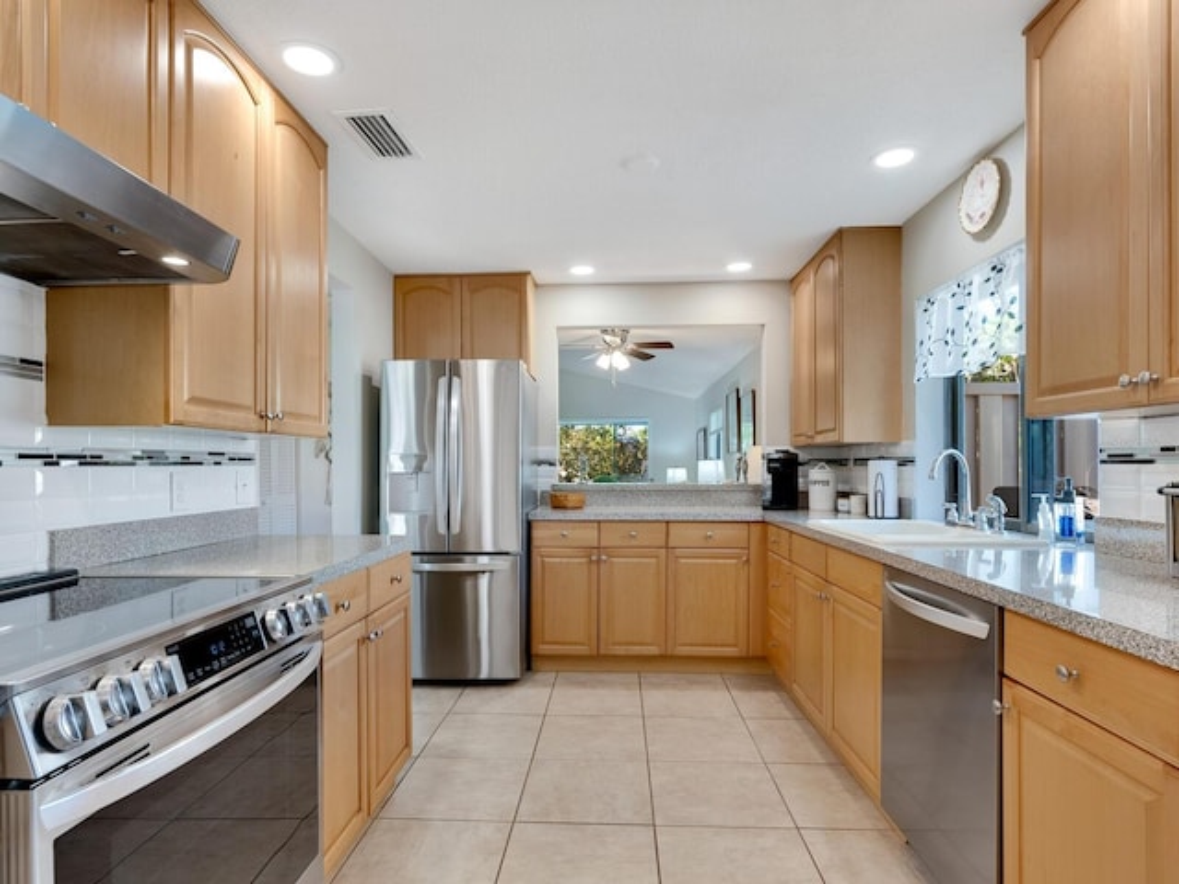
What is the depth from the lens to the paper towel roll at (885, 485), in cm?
315.8
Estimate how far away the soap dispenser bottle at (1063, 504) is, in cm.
209.6
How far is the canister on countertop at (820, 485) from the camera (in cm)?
372.5
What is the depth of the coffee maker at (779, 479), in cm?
392.2
